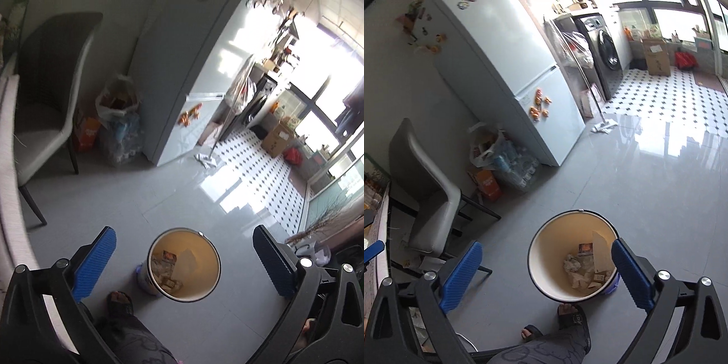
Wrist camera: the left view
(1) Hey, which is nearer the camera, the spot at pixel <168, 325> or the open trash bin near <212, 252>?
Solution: Pretty sure it's the open trash bin near <212, 252>.
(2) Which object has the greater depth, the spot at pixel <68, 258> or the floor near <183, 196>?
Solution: Looks like the floor near <183, 196>.
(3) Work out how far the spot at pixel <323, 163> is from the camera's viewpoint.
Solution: Depth: 200.3 centimetres.
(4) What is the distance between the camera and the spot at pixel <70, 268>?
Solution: It's 6.5 centimetres away.
